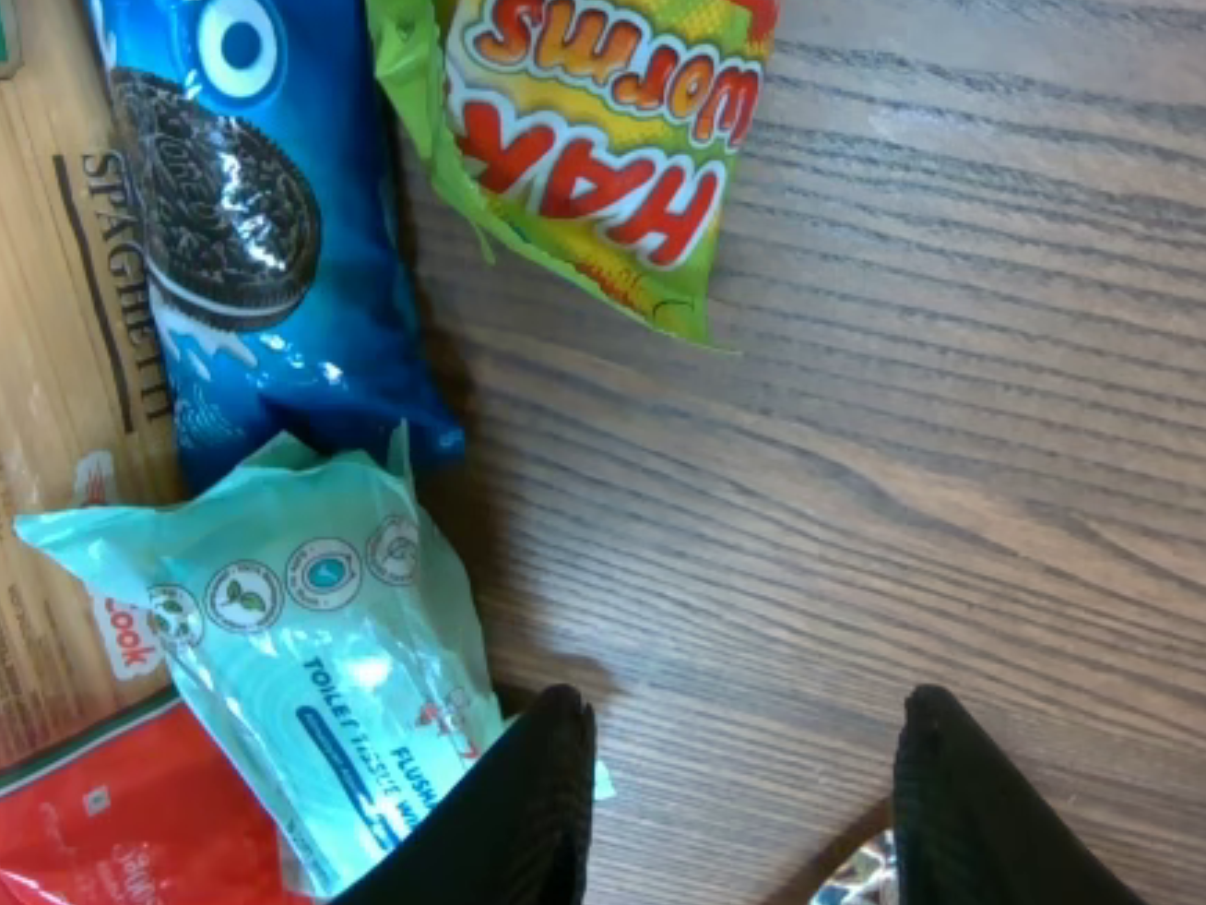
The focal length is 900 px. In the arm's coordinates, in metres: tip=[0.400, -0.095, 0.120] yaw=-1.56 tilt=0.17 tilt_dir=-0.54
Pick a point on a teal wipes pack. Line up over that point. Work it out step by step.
Teal wipes pack: at (297, 577)
Going straight down, the gripper lands at: (685, 394)
Error right in the picture: about -0.077 m
Error up in the picture: about -0.022 m
Picture right, in the arm's axes = (cos(yaw), sin(yaw)) = (cos(-1.56), sin(-1.56)) = (0.011, -1.000)
Picture up, in the arm's axes = (-sin(yaw), cos(yaw)) = (1.000, 0.011)
Move = error right * picture right + error up * picture up = -0.077 * (0.011, -1.000) + (-0.022) * (1.000, 0.011) = (-0.023, 0.077) m
New position = tip + move = (0.400, -0.095) + (-0.023, 0.077) = (0.377, -0.018) m
Distance to move = sqrt((-0.023)^2 + 0.077^2) = 0.080 m
Lined up already (within 0.02 m)? 0.080 >= 0.02, so no
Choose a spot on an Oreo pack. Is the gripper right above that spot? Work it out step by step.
Oreo pack: at (222, 1)
Going straight down, the gripper lands at: (685, 394)
Error right in the picture: about -0.079 m
Error up in the picture: about 0.081 m
Picture right, in the arm's axes = (cos(yaw), sin(yaw)) = (cos(-1.56), sin(-1.56)) = (0.011, -1.000)
Picture up, in the arm's axes = (-sin(yaw), cos(yaw)) = (1.000, 0.011)
Move = error right * picture right + error up * picture up = -0.079 * (0.011, -1.000) + 0.081 * (1.000, 0.011) = (0.080, 0.080) m
New position = tip + move = (0.400, -0.095) + (0.080, 0.080) = (0.480, -0.015) m
Distance to move = sqrt(0.080^2 + 0.080^2) = 0.113 m
Lined up (within 0.02 m)? 0.113 >= 0.02, so no
